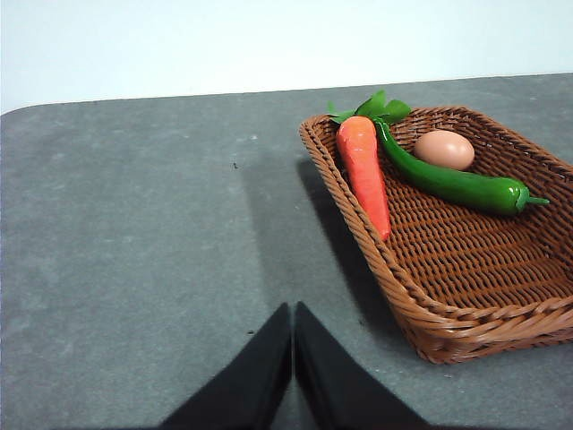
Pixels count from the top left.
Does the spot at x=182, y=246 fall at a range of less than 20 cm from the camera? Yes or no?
No.
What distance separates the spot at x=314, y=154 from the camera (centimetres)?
35.2 cm.
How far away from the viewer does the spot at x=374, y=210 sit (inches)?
12.9 in.
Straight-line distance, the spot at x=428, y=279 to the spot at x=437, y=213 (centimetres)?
8.8 cm.
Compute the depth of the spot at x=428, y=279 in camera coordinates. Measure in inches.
11.6 in.
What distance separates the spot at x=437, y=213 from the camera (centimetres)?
36.2 cm.
